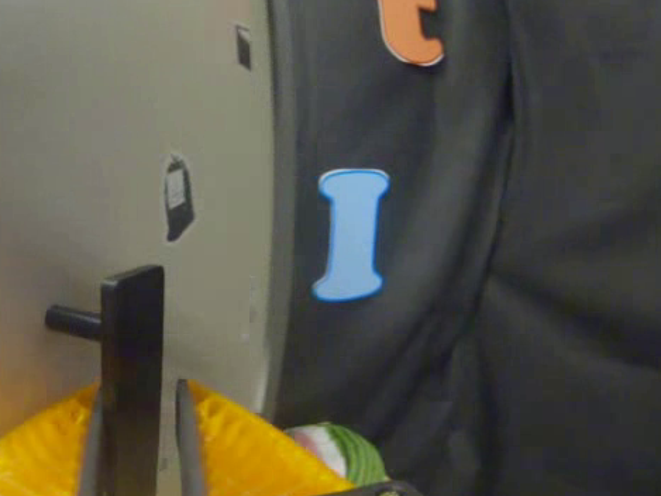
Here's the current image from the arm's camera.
Next, the distance between the surface at 408,48 and the surface at 196,437.
[1] 0.689 meters
[2] 1.055 meters
[3] 0.293 meters
[4] 0.450 meters
2
nearer the camera? the surface at 196,437 or the surface at 313,151
[1] the surface at 313,151
[2] the surface at 196,437
2
Compare the depth of the surface at 400,385 and the surface at 309,185; which is closer to the camera?
[1] the surface at 309,185
[2] the surface at 400,385
1
How far does the surface at 68,467 lie from the point of view of this shot?
[1] 0.039 meters
[2] 0.183 meters
[3] 0.085 meters
3
Can you tell if the surface at 441,489 is closer to the camera than the surface at 408,48?
[1] No
[2] Yes
1
Based on this photo, what's the distance between the surface at 309,185 and the surface at 68,467?
[1] 0.631 meters
[2] 0.900 meters
2
I'd like to know the distance between the surface at 441,489 and the surface at 313,151.
[1] 1.218 meters
[2] 1.847 meters
1
